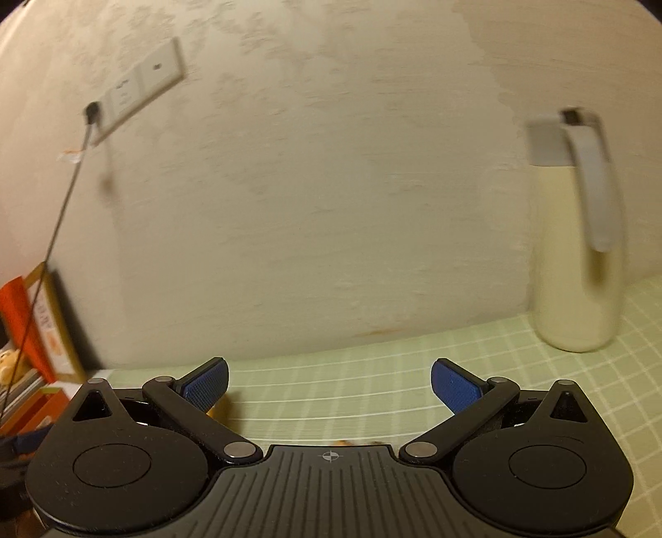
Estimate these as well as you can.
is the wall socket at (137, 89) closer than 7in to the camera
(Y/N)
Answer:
N
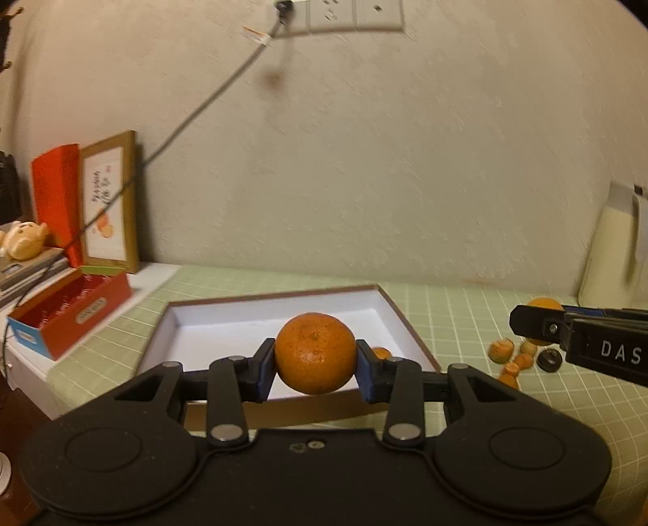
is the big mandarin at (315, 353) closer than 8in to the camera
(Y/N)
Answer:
Y
